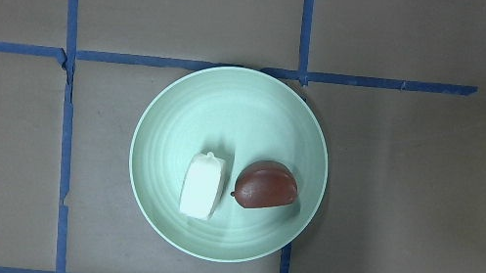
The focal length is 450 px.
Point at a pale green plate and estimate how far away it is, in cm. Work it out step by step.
Location: (237, 113)
Edge pixels: (159, 95), (298, 234)
Span in pixels = √((298 − 159)² + (234 − 95)²) = 197 px
Actual span ≈ 20.0 cm
Depth = focal length × actual span ÷ span in pixels = 450 × 20.0 ÷ 197 = 45.7 cm
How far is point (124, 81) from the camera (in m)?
0.476
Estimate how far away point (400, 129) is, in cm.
48.7
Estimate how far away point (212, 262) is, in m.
0.498
